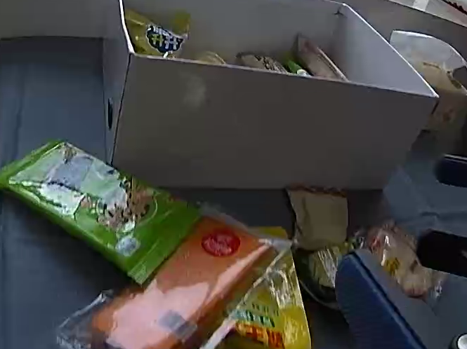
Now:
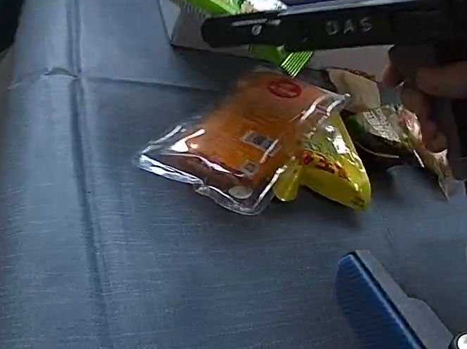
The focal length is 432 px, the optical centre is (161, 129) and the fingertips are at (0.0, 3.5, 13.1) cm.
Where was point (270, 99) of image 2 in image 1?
[201, 261]
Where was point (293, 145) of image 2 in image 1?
[215, 320]
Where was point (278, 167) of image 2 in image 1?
out of view
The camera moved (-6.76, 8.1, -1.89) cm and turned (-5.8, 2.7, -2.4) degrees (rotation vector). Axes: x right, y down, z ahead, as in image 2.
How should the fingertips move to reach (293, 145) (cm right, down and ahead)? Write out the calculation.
Same point in image 1: (215, 320)
Lens distortion: too large to triangulate
Estimated depth ≈ 26.2 cm
Right of the camera ≈ 8.2 cm
Down from the camera ≈ 1.0 cm
From the fingertips = (right, down, depth) − fingertips = (8.2, 1.0, 26.2) − (0.0, 3.5, 13.1) = (8.2, -2.5, 13.1) cm
If I closed now, would that point be between the fingertips? no
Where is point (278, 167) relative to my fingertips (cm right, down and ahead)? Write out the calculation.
Same point in image 1: out of view, so can't triangulate
Estimated depth ≈ 24.9 cm
Right of the camera ≈ 6.9 cm
Down from the camera ≈ 2.2 cm
From the fingertips = (right, down, depth) − fingertips = (6.9, 2.2, 24.9) − (0.0, 3.5, 13.1) = (6.9, -1.3, 11.8) cm
If I closed now, would that point be between the fingertips? no
